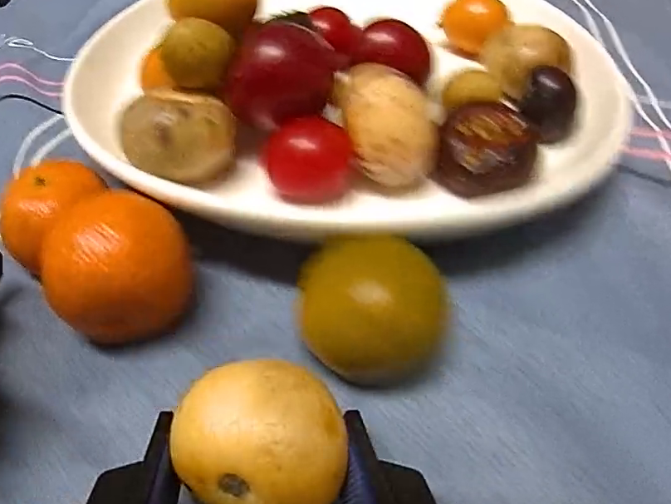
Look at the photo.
> If a vertical line is drawn on the image halfway between the green-yellow fruit @ 372,308 and the pale yellow round fruit @ 260,445, is the pale yellow round fruit @ 260,445 to its left or right?
left
> Were the wrist camera rolled upside down about its lens axis, would the pale yellow round fruit @ 260,445 show up to the right or left of the green-yellow fruit @ 372,308?
right
> Treating the picture as a map oriented with south at the top, which is further south: the green-yellow fruit @ 372,308 or the pale yellow round fruit @ 260,445?
the green-yellow fruit
